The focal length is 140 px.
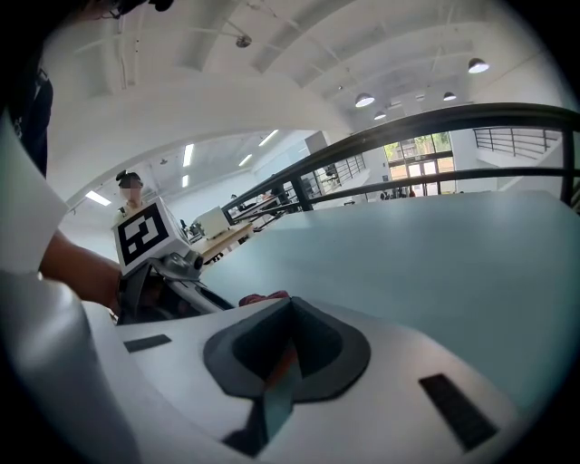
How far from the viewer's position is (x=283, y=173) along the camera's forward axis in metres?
0.827

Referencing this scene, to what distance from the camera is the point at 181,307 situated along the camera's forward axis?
9.6cm

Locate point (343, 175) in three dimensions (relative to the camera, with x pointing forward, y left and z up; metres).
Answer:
(4.900, -2.053, 2.187)

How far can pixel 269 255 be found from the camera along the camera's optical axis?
1.421ft

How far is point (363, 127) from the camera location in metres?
4.806

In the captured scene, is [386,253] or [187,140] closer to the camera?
[386,253]

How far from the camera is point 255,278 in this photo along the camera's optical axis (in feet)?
1.114

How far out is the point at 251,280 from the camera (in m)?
0.339

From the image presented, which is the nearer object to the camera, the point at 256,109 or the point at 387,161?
the point at 256,109

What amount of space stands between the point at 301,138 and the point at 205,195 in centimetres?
475.7

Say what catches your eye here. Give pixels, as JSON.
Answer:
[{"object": "cloth", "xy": [263, 298]}]

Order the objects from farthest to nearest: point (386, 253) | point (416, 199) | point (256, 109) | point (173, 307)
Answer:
point (256, 109) → point (416, 199) → point (386, 253) → point (173, 307)

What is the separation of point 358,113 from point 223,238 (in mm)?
7025

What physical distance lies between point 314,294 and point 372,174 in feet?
24.570

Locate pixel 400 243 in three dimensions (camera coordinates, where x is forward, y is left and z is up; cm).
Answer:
(23.4, -22.1, -2.3)

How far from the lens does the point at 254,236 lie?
2.264 feet

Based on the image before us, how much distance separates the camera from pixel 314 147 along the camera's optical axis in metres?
4.770

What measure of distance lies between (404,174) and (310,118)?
5.093 meters
